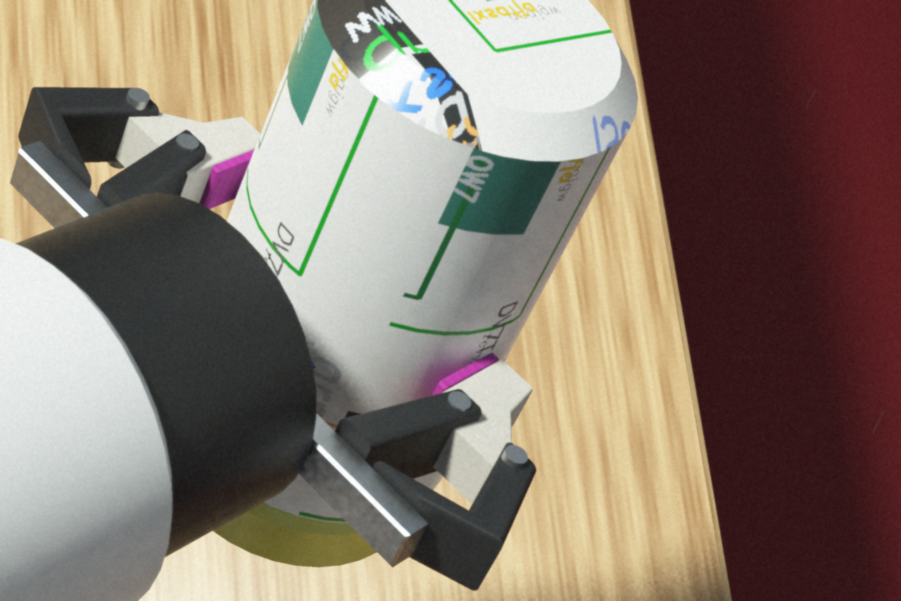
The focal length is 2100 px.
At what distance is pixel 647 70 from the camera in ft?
4.704

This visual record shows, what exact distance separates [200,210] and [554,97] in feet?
0.216

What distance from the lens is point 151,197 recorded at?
377 millimetres

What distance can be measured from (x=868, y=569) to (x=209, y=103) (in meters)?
0.709

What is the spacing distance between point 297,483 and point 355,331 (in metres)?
0.044

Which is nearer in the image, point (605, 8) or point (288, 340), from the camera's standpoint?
point (288, 340)

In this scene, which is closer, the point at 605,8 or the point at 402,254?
the point at 402,254

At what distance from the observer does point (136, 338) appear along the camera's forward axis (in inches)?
13.53

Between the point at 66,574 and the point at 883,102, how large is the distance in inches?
45.66

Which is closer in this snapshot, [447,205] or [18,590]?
[18,590]

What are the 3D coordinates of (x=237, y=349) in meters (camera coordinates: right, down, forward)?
(-0.036, 0.008, 0.356)

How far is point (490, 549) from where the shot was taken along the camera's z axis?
37.3 centimetres

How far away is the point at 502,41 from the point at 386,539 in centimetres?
9.2

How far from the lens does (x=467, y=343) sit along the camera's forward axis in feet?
1.315

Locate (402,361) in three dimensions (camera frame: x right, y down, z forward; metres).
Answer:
(-0.009, 0.012, 0.399)

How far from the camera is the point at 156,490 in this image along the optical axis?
337mm

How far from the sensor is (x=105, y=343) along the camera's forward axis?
1.096 ft

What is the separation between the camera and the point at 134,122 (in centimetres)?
42.0

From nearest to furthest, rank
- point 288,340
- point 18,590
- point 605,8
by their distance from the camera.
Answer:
point 18,590 → point 288,340 → point 605,8

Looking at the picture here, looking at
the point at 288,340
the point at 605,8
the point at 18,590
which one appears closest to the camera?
the point at 18,590

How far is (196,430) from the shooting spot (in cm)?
34.9

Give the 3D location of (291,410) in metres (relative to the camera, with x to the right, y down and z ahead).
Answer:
(-0.028, 0.019, 0.366)

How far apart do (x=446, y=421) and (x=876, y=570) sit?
3.106 ft
